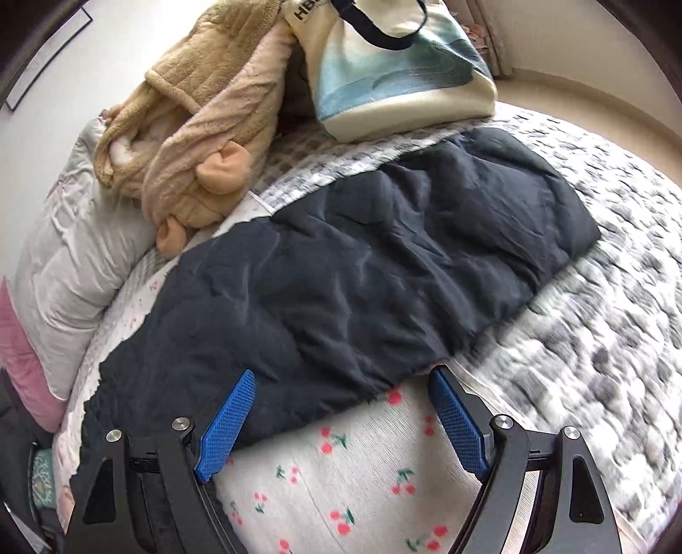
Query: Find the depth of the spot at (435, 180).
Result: Around 5.8 inches.
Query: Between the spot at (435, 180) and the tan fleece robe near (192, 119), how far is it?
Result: Somewhere around 12.4 inches.
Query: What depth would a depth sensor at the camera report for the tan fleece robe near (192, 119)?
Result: It's about 9.6 inches away.
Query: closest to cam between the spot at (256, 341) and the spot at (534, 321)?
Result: The spot at (534, 321) is closest.
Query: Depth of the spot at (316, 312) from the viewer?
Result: Somewhere near 5.3 inches.
